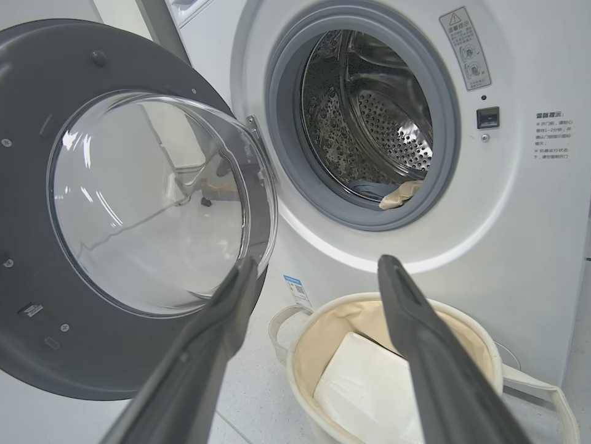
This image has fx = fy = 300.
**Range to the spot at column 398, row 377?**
50.4 cm

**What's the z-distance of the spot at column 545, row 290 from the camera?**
35.0 cm

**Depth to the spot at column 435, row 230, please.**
44.1 cm

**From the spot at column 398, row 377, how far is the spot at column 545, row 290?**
27.3 cm

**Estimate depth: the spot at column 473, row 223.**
39.0 cm

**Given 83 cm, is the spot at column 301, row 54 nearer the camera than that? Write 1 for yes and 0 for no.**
1

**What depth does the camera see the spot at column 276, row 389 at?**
66.8 cm

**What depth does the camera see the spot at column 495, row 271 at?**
38.4 cm

